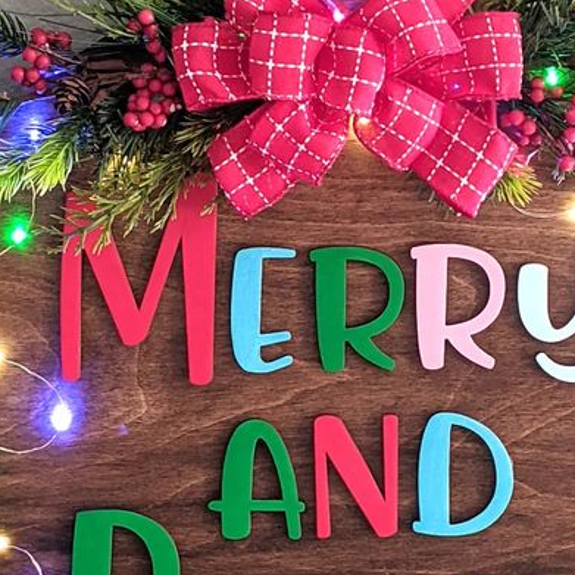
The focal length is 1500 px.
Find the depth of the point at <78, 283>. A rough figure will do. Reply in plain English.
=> Looks like 29 inches.
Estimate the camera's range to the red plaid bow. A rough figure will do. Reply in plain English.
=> Its depth is about 27 inches.
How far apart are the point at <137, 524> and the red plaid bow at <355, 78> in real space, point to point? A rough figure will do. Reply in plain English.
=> Somewhere around 9 inches.
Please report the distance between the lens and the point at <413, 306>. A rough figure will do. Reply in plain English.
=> It's 29 inches away.
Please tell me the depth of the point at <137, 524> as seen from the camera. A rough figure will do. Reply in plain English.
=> It's about 29 inches away.
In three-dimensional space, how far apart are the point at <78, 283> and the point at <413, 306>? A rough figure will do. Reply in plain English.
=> Roughly 6 inches in a straight line.
